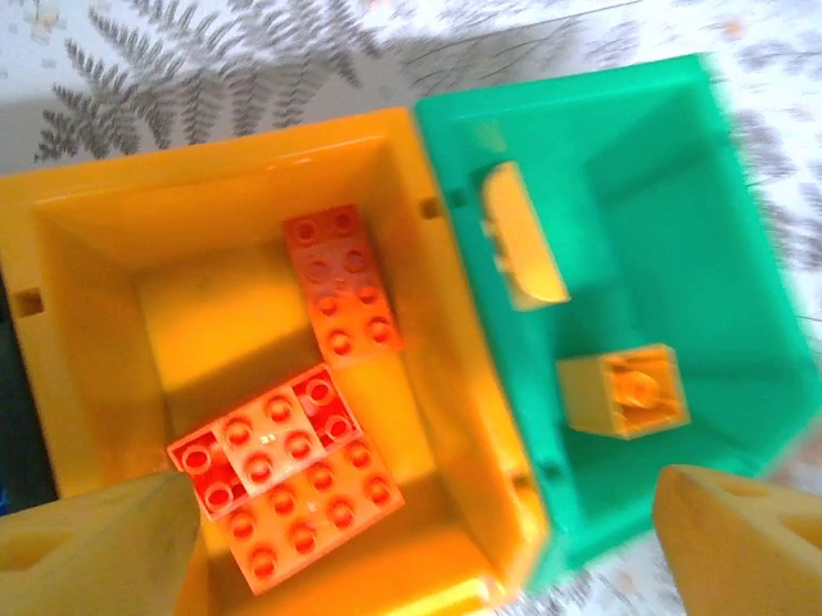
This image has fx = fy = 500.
If the red-orange lego at (240, 454) slid a bit leftward in the camera's view, would the room between it and the gripper become larger or smaller?
A. smaller
B. larger
Answer: B
Which side should I shove the yellow-orange bin at (158, 311) from, left or right, so it slides out of the frame across the more distant side edge?
A. right
B. left
Answer: B
